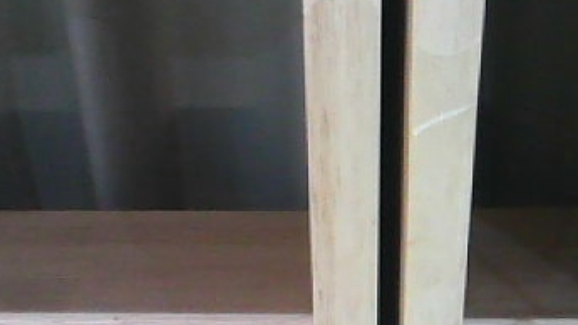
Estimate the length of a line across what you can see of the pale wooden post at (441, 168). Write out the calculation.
Physical size ≈ 1.7 cm
Opposite edges: (404, 166), (470, 171)
Size in pixels = √((470 - 404)² + (171 - 166)²) = 66 px
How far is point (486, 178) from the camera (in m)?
0.61
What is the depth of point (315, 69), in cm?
19.5
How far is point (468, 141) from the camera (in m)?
0.21
